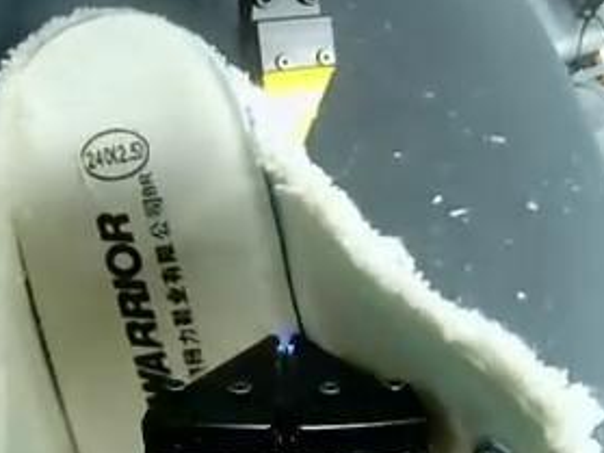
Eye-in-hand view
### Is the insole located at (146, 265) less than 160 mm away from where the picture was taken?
yes

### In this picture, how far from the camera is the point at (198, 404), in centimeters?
The point at (198, 404) sits about 8.2 cm away.

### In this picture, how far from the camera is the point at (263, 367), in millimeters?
95 mm from the camera.

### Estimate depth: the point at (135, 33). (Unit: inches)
It's about 3.6 in away.

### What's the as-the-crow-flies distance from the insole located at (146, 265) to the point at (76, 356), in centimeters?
Around 2.9 cm.

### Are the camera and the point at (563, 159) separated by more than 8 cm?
yes

